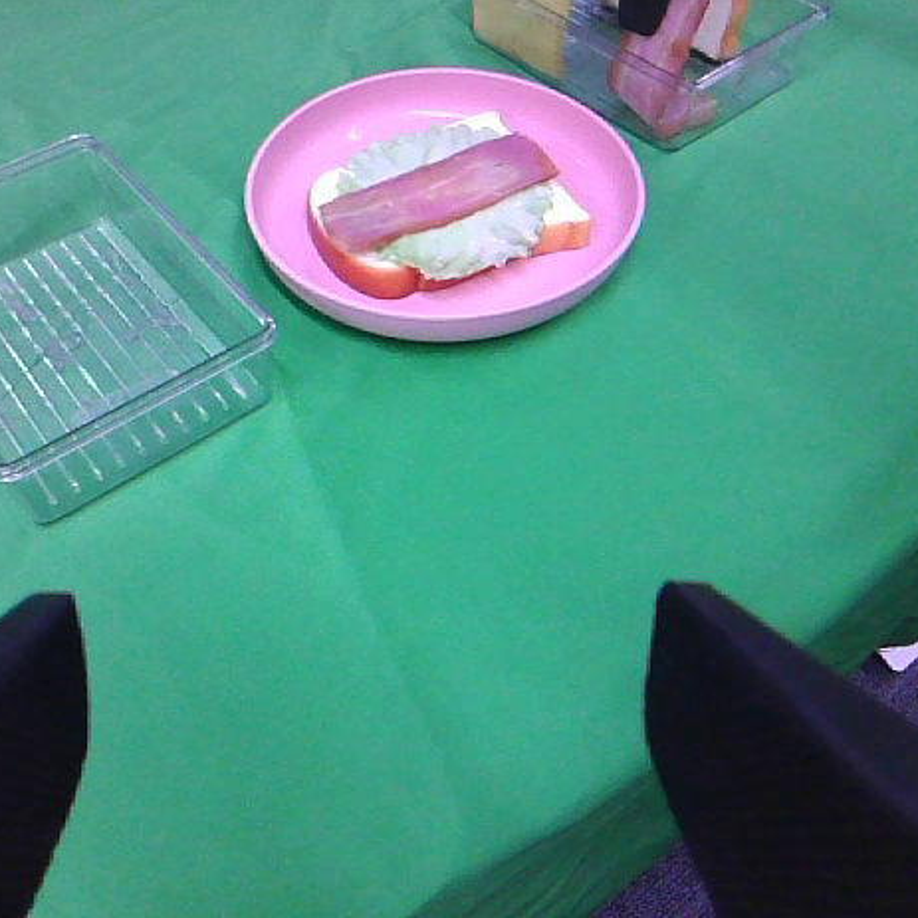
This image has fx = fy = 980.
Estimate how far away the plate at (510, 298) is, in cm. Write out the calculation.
True span ≈ 20.7 cm
Edges: (246, 204), (643, 204)
Span in pixels = 643 − 246 = 397 px
Depth = focal length × true span ÷ span in pixels = 980 × 20.7 ÷ 397 = 51.1 cm
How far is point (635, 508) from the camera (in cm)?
42.3
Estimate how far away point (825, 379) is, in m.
0.466
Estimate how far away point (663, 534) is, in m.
0.414
